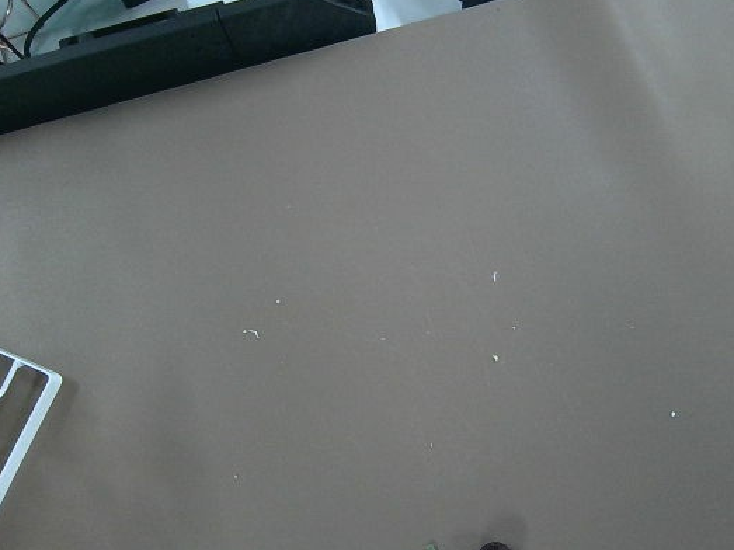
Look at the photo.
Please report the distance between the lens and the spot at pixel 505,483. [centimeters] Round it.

approx. 40 centimeters

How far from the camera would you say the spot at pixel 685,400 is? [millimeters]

approx. 406 millimeters

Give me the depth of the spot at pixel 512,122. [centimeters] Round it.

approx. 46 centimeters

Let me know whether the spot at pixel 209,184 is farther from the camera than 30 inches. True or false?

false

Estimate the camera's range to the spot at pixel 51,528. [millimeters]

approx. 412 millimeters

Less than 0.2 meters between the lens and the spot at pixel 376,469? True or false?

false

